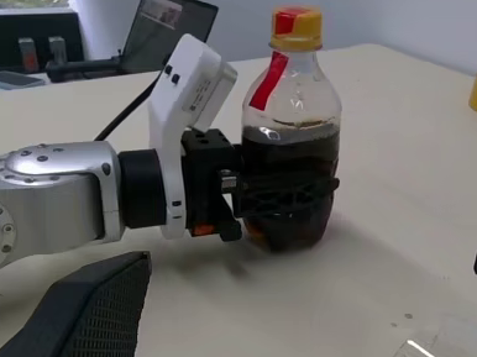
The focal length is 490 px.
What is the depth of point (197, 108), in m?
0.258
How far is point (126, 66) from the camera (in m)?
0.996
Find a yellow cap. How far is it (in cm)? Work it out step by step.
Pixel: (297, 22)
Edge pixels: (273, 29), (320, 29)
Size in pixels = 320 − 273 = 47 px
Real size ≈ 2.8 cm
Depth = focal length × real size ÷ size in pixels = 490 × 2.8 ÷ 47 = 29.2 cm
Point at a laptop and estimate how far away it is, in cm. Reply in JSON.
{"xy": [167, 15], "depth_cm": 91.2}
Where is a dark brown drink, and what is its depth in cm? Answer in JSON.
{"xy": [293, 151], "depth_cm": 30.6}
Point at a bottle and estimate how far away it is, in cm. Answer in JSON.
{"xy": [291, 105], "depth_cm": 30.1}
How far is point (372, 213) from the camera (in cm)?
39.9
